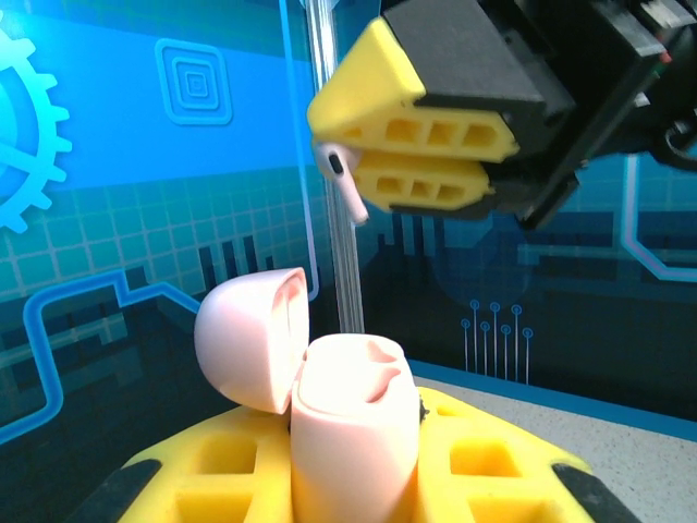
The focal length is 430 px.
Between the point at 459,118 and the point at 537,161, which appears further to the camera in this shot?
the point at 537,161

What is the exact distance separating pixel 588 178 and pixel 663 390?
329 mm

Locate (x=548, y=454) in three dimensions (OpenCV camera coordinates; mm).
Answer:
(30, 29, 63)

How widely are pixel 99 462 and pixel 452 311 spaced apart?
0.597 m

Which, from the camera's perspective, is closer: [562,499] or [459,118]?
[562,499]

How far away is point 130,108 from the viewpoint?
55.3cm

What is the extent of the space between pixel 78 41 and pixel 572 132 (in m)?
0.583

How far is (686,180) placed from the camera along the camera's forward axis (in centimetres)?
53.9

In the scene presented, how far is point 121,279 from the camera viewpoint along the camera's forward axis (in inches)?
21.83

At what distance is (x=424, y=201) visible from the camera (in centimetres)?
16.0

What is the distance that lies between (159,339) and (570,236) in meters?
0.624

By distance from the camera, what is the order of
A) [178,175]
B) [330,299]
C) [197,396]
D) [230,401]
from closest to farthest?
[178,175]
[197,396]
[230,401]
[330,299]

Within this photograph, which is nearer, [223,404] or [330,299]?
[223,404]

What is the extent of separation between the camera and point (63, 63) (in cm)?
49.1

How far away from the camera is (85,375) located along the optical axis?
1.715 feet

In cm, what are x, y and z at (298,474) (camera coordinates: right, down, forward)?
(-0.7, 3.1, 6.1)

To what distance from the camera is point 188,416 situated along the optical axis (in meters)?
0.641

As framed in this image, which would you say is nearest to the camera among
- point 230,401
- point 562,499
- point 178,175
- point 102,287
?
point 562,499

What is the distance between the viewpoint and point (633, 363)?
627 millimetres

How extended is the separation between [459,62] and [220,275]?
0.609m

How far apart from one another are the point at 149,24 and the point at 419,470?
67.6 cm

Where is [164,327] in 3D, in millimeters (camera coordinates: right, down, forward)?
(-263, 95, 605)

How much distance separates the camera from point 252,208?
2.363 feet
